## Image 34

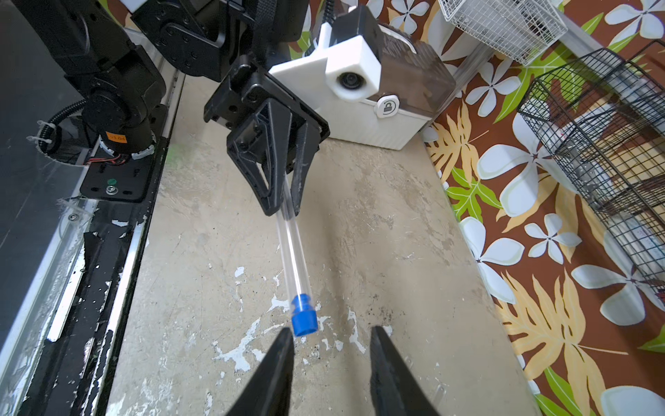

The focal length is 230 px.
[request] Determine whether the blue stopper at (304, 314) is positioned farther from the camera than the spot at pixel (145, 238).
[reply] No
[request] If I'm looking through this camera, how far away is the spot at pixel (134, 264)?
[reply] About 31.4cm
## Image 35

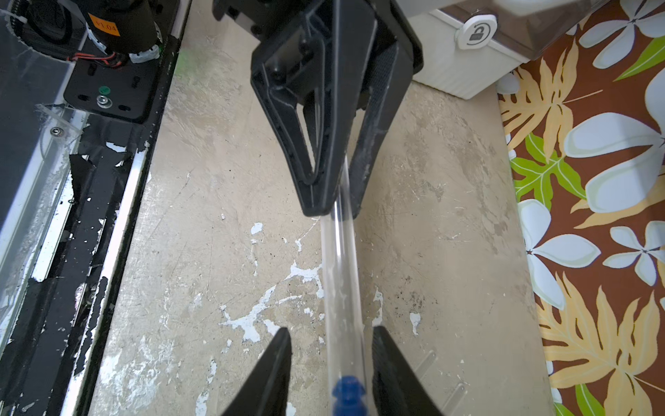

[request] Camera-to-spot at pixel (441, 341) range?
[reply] About 37.3cm
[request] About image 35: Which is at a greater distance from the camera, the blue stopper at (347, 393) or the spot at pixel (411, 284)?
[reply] The spot at pixel (411, 284)
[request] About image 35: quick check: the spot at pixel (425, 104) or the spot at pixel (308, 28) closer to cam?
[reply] The spot at pixel (308, 28)
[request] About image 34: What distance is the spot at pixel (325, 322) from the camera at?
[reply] About 37.8cm
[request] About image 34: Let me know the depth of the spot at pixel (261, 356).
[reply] About 32.2cm
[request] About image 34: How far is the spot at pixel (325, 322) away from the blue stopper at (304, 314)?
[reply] About 27.1cm
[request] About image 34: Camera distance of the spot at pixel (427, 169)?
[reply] About 73.1cm
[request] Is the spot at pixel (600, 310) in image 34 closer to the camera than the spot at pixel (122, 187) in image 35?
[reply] No
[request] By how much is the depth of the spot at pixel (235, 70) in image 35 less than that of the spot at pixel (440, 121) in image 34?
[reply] 45.4cm
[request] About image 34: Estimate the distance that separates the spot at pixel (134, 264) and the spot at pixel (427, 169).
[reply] About 72.8cm
